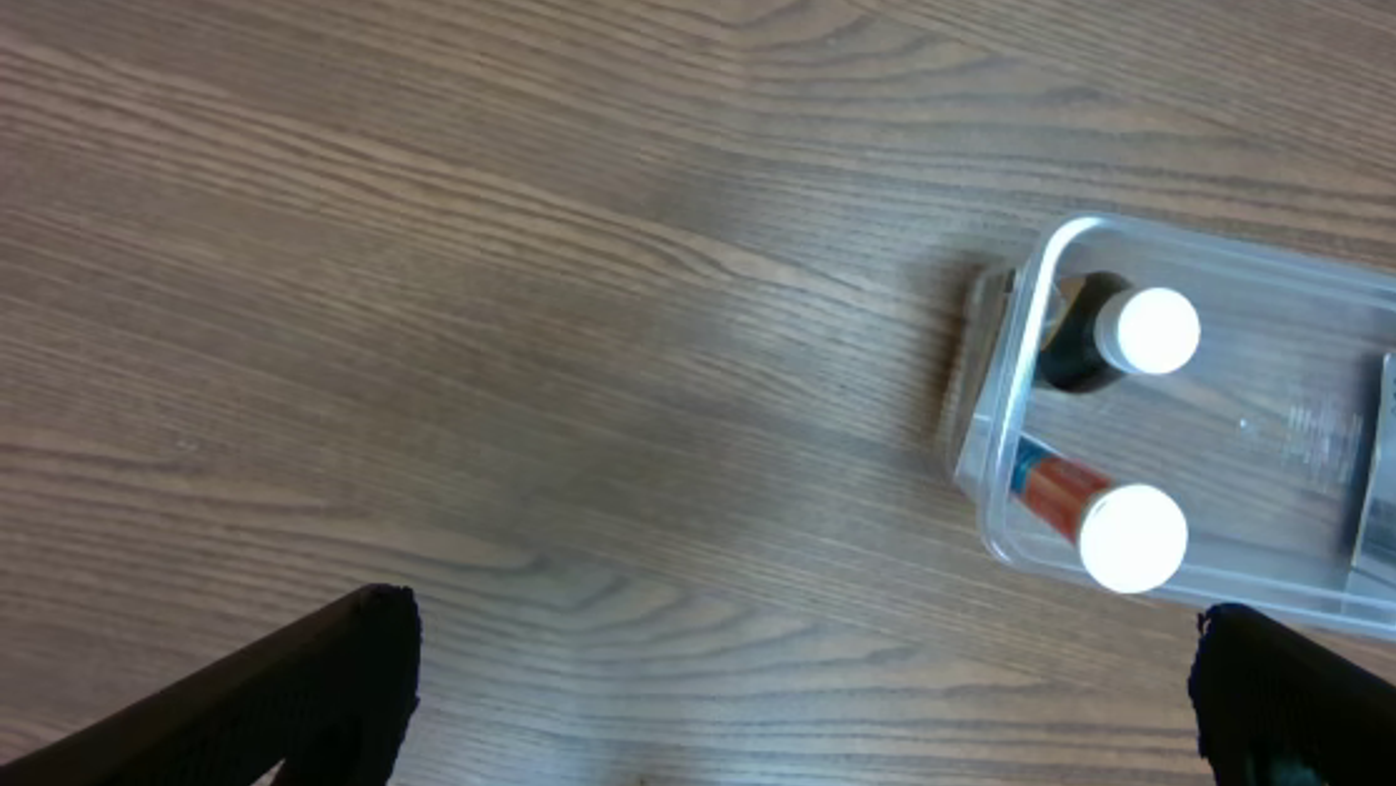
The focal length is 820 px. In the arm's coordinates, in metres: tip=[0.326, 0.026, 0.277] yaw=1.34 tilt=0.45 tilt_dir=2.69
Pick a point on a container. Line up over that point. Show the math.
Container: at (1242, 431)
Going straight down, the gripper lands at: (735, 410)
Gap right in the image ≈ 0.248 m
Gap up in the image ≈ -0.011 m
Image right, in the arm's axes = (cos(yaw), sin(yaw)) = (cos(1.34), sin(1.34)) = (0.229, 0.973)
Image up, in the arm's axes = (-sin(yaw), cos(yaw)) = (-0.973, 0.229)
Move = gap right · image right + gap up · image up = 0.248 · (0.229, 0.973) + (-0.011) · (-0.973, 0.229) = (0.067, 0.239) m
New position = tip + move = (0.326, 0.026) + (0.067, 0.239) = (0.393, 0.265) m
Distance to move = √(0.067² + 0.239²) = 0.248 m
Lined up to begin with (within 0.02 m)? 0.248 ≥ 0.02, so no
